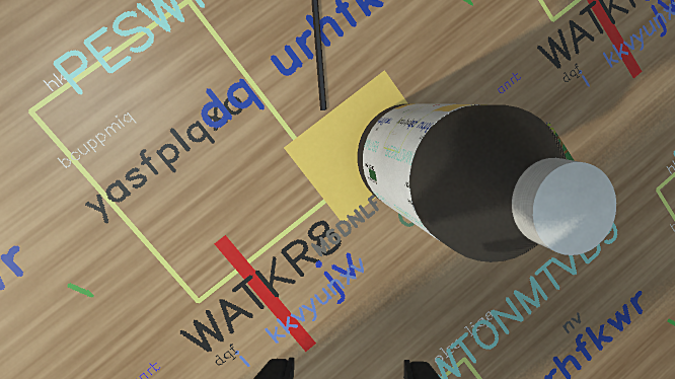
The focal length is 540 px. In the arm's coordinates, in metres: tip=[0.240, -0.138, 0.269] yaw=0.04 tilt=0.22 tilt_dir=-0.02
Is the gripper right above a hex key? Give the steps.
Hex key: pixel (315, 17)
Where the gripper would land: (290, 230)
Gap right in the image ~ 0.014 m
Gap up in the image ~ 0.127 m
Image right, in the arm's axes = (cos(yaw), sin(yaw)) = (cos(0.04), sin(0.04)) = (0.999, 0.040)
Image up, in the arm's axes = (-sin(yaw), cos(yaw)) = (-0.040, 0.999)
Move = gap right * image right + gap up * image up = 0.014 * (0.999, 0.040) + 0.127 * (-0.040, 0.999) = (0.009, 0.127) m
Goal = tip + move = (0.240, -0.138) + (0.009, 0.127) = (0.249, -0.011) m
Distance to move = sqrt(0.009**2 + 0.127**2) = 0.127 m
Lined up (within 0.02 m)? 0.127 >= 0.02, so no
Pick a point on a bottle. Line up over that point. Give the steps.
Bottle: pixel (484, 179)
Where the gripper would land: (290, 230)
Gap right in the image ~ 0.056 m
Gap up in the image ~ 0.051 m
Image right, in the arm's axes = (cos(yaw), sin(yaw)) = (cos(0.04), sin(0.04)) = (0.999, 0.040)
Image up, in the arm's axes = (-sin(yaw), cos(yaw)) = (-0.040, 0.999)
Move = gap right * image right + gap up * image up = 0.056 * (0.999, 0.040) + 0.051 * (-0.040, 0.999) = (0.054, 0.053) m
Goal = tip + move = (0.240, -0.138) + (0.054, 0.053) = (0.294, -0.085) m
Distance to move = sqrt(0.054**2 + 0.053**2) = 0.076 m
Lined up to begin with (within 0.02 m)? 0.076 >= 0.02, so no
